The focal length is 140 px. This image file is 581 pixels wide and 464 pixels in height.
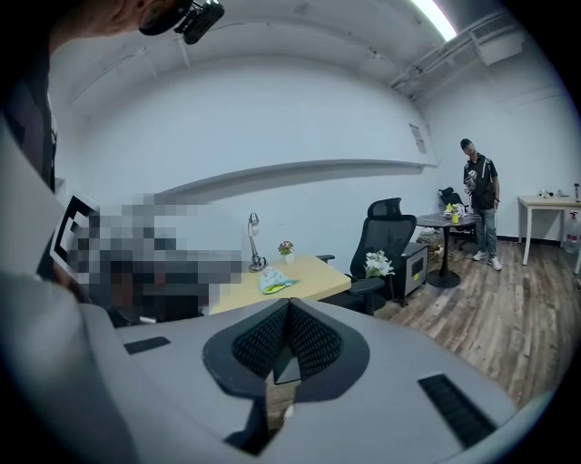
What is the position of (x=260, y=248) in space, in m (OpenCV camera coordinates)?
(-0.262, 0.172, 1.222)

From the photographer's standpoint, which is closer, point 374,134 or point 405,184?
point 374,134

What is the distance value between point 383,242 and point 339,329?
1.108 m

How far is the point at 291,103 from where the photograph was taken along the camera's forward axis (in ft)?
3.535

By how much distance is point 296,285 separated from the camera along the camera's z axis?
59.8 cm

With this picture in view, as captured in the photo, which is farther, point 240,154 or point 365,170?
point 365,170

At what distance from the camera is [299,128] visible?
1.104 m

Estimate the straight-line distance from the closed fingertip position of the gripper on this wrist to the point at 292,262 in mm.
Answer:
861

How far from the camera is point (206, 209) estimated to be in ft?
3.600

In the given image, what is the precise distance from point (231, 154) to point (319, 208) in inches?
36.70

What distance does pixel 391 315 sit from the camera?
37.75 inches

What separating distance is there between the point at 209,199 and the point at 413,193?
279.3 centimetres

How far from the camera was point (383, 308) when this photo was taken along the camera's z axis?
1.068 metres

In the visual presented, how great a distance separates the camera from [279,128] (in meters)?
1.062

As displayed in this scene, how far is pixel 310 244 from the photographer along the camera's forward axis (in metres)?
1.327

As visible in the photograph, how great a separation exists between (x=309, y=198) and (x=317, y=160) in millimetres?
367

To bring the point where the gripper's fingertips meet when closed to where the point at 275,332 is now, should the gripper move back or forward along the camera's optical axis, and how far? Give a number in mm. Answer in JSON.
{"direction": "back", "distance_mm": 23}

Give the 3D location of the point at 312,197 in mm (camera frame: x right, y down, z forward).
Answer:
(235, -325, 1314)

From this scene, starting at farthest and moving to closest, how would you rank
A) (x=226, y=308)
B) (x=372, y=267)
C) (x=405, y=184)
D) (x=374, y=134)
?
(x=405, y=184), (x=374, y=134), (x=372, y=267), (x=226, y=308)

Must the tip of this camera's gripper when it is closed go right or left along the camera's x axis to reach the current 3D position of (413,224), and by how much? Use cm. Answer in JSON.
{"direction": "right", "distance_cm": 82.6}

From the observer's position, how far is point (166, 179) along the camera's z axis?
0.864 m

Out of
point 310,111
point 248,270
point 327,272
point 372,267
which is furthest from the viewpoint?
point 310,111

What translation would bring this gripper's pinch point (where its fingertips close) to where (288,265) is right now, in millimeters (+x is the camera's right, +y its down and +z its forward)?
(2, 188, 787)

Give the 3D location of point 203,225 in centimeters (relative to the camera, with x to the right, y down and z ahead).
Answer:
(-75.2, -4.2, 109.7)

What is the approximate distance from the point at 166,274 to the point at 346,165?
5.526ft

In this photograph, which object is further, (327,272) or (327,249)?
(327,249)

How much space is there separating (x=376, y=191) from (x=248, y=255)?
1651 mm
